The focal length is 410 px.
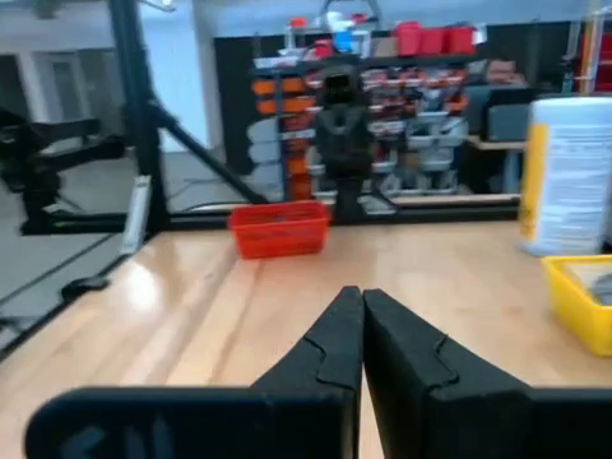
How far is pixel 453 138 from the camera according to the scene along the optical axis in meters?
2.13

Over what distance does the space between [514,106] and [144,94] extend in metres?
1.84

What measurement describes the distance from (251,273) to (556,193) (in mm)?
414

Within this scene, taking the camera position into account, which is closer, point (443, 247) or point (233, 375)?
point (233, 375)

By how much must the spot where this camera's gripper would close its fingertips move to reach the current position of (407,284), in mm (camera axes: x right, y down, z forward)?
(106, 46, 377)

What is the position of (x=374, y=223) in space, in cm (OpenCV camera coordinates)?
(11.3, -0.9, 68.2)

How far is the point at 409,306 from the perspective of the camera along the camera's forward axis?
440 mm

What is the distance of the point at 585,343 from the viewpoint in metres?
0.36

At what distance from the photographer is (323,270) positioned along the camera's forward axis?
0.53 metres

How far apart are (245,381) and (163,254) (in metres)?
0.33

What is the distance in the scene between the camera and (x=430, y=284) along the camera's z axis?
0.48 meters

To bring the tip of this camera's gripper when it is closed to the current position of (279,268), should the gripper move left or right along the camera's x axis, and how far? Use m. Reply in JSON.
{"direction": "left", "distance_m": 0.048}

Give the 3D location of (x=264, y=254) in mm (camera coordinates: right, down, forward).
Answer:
(-58, 36, 589)

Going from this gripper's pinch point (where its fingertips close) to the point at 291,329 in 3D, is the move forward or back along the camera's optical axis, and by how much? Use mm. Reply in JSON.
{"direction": "forward", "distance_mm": 307}

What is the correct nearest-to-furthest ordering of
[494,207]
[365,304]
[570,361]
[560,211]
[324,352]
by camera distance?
[324,352]
[365,304]
[570,361]
[560,211]
[494,207]

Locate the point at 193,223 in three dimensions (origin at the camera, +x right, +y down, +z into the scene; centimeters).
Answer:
(-19.4, -0.9, 72.3)

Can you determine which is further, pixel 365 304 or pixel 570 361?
pixel 570 361

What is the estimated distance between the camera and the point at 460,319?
410mm

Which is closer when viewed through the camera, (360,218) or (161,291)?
(161,291)

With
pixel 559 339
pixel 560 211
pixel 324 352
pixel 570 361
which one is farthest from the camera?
pixel 560 211

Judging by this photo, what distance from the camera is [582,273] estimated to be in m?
0.39

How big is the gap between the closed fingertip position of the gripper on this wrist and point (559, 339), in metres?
0.35

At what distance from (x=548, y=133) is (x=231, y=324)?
455mm

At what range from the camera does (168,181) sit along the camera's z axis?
762 millimetres

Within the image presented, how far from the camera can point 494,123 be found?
2032 mm

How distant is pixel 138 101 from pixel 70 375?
484 millimetres

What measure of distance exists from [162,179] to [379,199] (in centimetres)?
38.5
